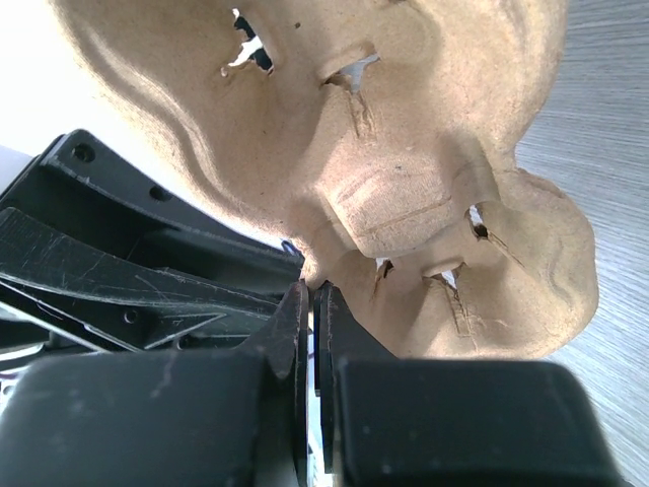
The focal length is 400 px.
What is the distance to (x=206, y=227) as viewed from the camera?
0.558 ft

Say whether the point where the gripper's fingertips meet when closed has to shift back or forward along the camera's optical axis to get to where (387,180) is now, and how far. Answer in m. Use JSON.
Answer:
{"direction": "back", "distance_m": 0.024}

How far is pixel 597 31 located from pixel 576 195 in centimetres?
10.2

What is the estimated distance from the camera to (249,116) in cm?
12.1

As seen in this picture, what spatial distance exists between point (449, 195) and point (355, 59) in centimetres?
5.1

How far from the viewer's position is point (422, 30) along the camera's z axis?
0.11 m

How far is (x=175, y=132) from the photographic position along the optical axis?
0.10 meters

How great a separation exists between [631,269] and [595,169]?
67 mm

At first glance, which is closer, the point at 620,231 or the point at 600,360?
the point at 620,231

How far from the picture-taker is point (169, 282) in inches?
6.14

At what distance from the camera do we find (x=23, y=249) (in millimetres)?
140

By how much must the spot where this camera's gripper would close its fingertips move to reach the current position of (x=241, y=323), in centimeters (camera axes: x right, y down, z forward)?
(-3.3, 1.6, 1.7)

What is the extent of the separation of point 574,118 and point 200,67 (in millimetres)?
260

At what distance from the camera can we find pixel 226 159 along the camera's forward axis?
0.11 m

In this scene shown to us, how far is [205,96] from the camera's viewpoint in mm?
106

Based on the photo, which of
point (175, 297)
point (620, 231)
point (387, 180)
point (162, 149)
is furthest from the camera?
point (620, 231)

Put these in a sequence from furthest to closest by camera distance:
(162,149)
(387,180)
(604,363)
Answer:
(604,363), (387,180), (162,149)

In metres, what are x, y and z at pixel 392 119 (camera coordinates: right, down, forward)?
(0.021, -0.038, 0.122)

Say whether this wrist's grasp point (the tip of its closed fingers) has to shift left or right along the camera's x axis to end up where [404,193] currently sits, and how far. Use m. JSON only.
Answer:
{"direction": "right", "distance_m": 0.028}

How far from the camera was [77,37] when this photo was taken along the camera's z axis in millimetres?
86

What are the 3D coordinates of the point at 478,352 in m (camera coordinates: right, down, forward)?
(0.061, 0.044, 0.159)

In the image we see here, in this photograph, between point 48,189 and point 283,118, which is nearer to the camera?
point 283,118

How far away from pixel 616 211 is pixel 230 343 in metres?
0.25

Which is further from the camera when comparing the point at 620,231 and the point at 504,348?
the point at 620,231

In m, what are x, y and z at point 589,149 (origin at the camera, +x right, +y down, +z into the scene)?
(0.174, -0.062, 0.260)

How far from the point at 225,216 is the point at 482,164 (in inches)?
3.20

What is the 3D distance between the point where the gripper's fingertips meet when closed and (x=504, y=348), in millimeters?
77
